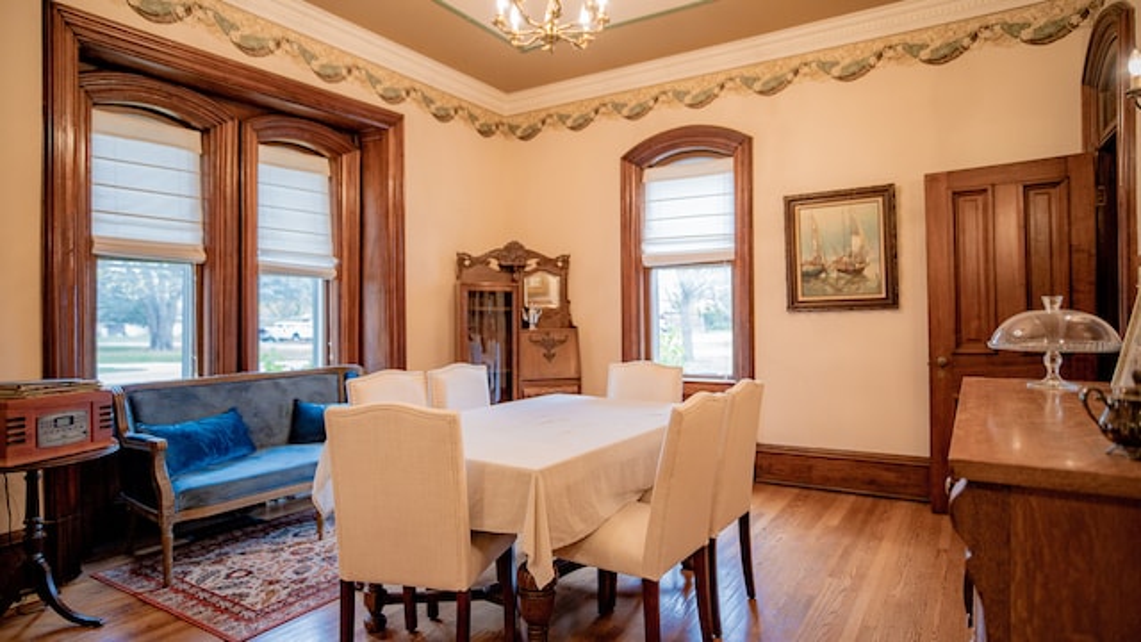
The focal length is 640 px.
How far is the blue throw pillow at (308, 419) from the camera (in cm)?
404.7
